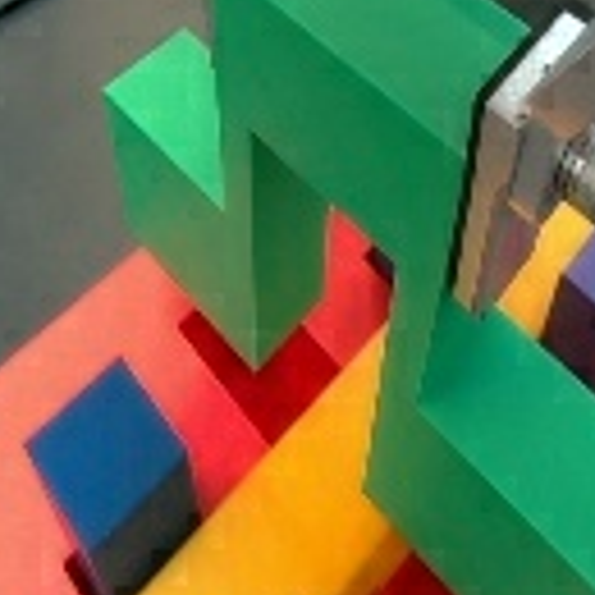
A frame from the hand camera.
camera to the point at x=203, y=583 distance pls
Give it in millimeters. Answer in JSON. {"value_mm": 191}
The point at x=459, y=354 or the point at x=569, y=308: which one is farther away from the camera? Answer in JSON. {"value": "point at x=569, y=308"}
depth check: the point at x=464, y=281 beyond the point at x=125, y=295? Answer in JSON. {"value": false}
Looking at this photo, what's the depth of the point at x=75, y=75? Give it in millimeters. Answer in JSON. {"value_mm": 410}
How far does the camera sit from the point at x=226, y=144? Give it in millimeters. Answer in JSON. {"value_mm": 165}
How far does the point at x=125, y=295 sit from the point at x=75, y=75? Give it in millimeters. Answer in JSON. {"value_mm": 179}
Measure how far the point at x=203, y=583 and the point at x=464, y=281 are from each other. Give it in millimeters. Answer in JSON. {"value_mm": 105}
